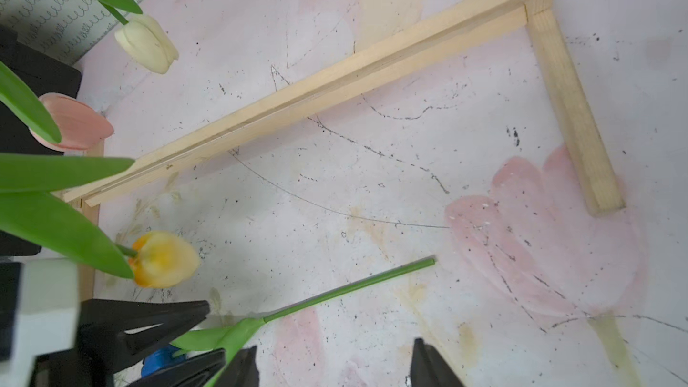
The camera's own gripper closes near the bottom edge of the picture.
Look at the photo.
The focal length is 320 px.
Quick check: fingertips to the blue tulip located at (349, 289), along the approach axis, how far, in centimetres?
13.7 centimetres
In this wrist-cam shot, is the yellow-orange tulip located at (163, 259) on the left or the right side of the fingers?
Left
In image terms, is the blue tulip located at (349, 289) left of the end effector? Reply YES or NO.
NO
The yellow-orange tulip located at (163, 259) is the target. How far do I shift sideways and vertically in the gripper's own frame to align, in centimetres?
Left by 10.7 centimetres, down by 4.3 centimetres
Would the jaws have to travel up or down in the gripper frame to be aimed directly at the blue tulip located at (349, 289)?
Down
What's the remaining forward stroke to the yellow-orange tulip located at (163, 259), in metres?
0.097 metres
